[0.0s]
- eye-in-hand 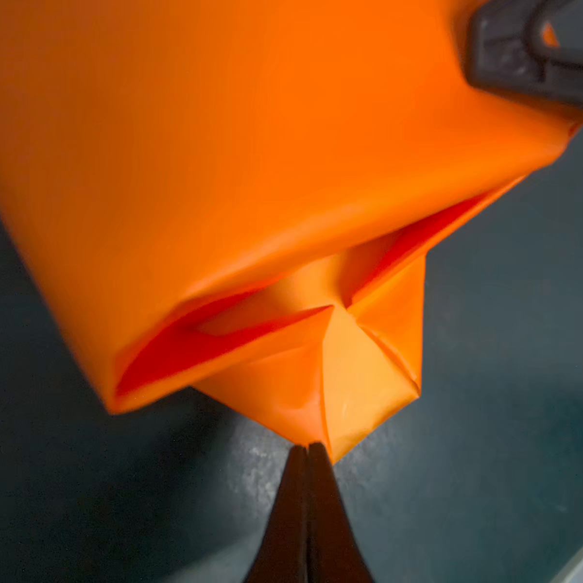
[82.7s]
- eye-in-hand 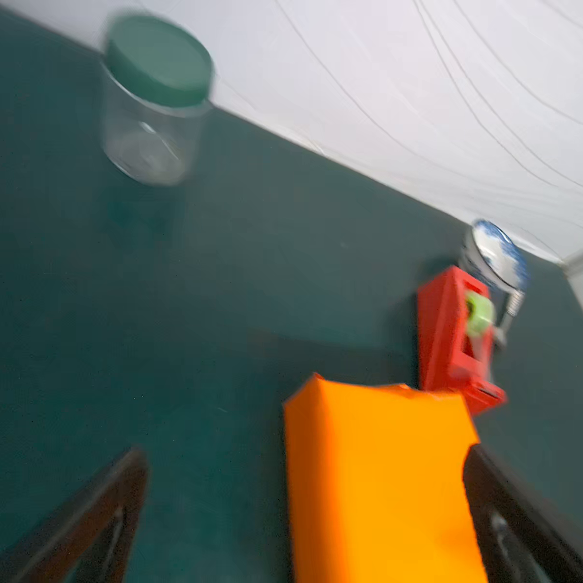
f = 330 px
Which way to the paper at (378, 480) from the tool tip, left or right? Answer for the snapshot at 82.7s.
right
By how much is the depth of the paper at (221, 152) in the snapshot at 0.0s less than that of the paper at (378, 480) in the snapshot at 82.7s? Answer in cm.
15.3
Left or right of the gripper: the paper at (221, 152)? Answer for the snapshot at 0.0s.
left
